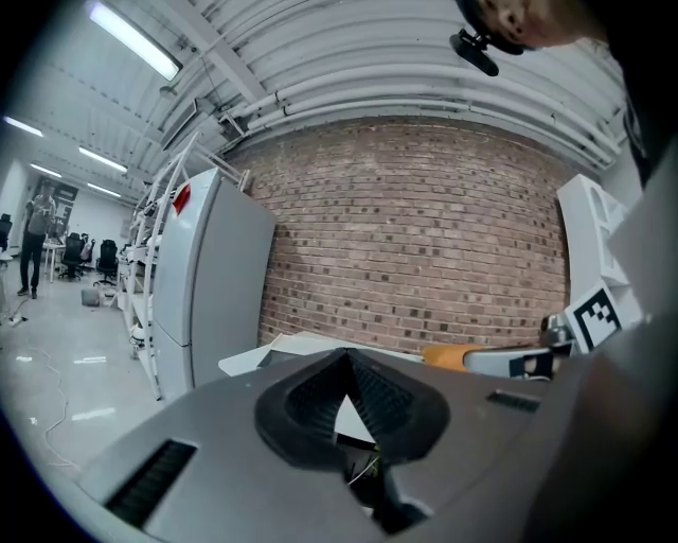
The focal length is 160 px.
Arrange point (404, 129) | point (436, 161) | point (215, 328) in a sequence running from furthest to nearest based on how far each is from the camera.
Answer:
point (404, 129) → point (436, 161) → point (215, 328)

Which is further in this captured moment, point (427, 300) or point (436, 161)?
point (436, 161)

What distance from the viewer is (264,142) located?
4.522 feet

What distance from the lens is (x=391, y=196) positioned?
92.4 centimetres

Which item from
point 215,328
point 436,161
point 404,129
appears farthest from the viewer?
point 404,129

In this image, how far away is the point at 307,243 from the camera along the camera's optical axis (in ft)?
3.422

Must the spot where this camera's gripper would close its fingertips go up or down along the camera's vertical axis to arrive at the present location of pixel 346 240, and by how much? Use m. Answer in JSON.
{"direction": "up", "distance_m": 0.244}

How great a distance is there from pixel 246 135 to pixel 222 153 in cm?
56.5

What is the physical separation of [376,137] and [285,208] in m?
0.900

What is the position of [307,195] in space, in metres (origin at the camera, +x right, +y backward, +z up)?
(-0.251, -1.095, 0.555)

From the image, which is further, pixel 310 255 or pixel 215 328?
pixel 310 255

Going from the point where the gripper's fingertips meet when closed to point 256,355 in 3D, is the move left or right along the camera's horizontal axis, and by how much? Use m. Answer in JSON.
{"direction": "left", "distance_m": 0.342}

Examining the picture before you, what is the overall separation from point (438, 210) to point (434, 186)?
175mm

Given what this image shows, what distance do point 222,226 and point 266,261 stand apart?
15.54 inches

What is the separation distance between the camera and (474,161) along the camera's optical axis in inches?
31.04

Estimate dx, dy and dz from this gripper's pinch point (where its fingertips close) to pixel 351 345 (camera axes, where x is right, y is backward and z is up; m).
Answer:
(0.044, -0.738, -0.362)

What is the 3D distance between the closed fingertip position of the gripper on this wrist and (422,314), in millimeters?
832

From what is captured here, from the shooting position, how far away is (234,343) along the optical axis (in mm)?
793

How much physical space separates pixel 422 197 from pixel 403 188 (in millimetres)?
135

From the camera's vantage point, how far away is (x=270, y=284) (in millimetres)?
1087

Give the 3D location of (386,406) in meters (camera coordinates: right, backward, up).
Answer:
(0.021, -0.062, -0.065)

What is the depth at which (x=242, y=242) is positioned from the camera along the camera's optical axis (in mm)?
804

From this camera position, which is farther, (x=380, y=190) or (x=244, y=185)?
(x=244, y=185)

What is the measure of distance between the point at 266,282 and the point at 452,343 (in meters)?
1.255

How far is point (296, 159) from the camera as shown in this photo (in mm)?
1189

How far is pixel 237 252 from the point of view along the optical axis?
0.787 m

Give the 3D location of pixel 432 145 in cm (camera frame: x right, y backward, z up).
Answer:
(65.1, -88.1, 90.1)
